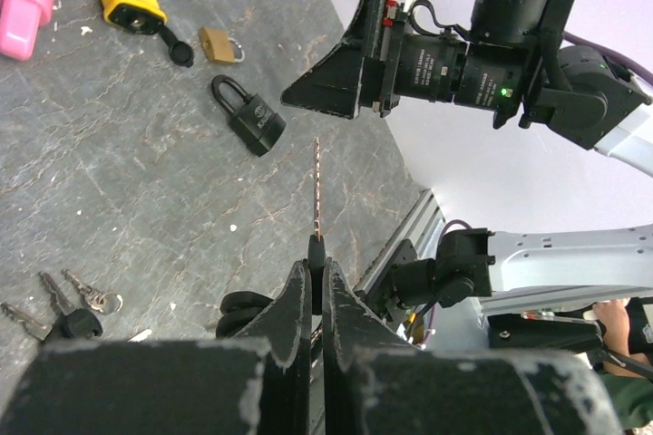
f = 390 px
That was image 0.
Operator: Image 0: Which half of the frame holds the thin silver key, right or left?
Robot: left
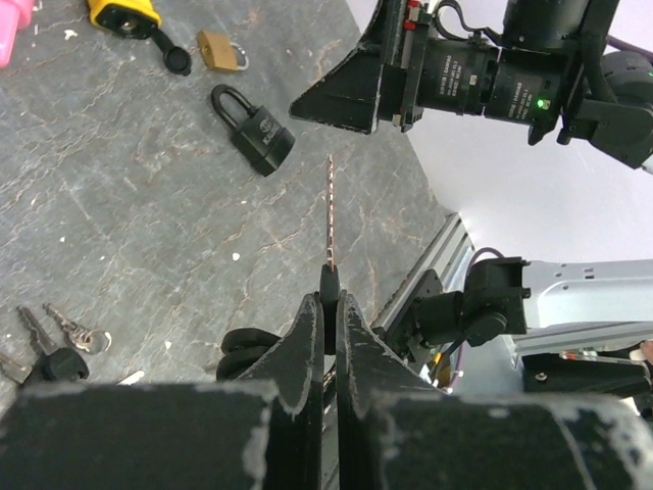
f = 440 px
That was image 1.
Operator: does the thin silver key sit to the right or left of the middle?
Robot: left
